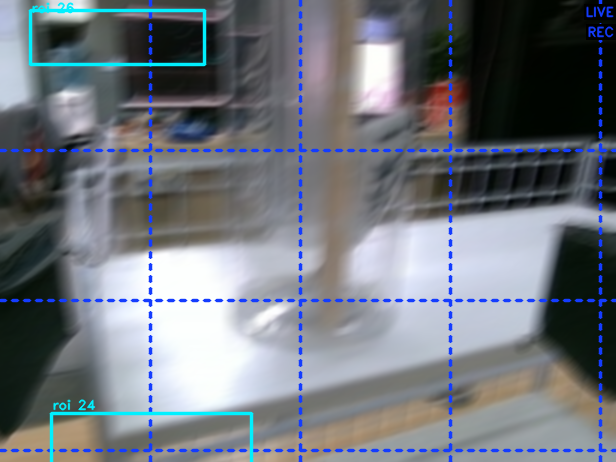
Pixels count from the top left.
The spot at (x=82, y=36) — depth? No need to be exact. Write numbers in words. Four hundred fifty-one centimetres.
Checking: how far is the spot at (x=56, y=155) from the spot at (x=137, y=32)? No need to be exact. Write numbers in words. Two hundred centimetres.
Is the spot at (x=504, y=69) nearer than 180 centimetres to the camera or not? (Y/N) Y.
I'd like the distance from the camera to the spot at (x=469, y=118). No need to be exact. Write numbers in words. One hundred forty-four centimetres.
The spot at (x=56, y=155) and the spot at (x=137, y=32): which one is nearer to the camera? The spot at (x=137, y=32).
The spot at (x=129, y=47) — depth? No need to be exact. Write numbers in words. One hundred eighty-six centimetres.
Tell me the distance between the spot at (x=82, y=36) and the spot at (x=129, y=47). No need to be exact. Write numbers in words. Three hundred twenty-eight centimetres.
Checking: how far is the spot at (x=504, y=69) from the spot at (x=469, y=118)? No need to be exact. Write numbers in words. Sixteen centimetres.
